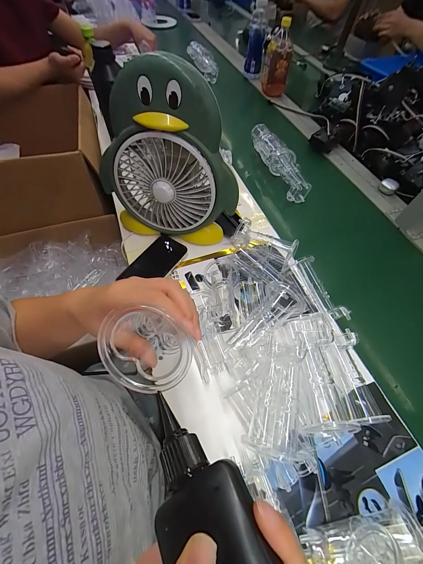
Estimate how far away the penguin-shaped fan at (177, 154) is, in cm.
42.7
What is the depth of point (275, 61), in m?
0.818
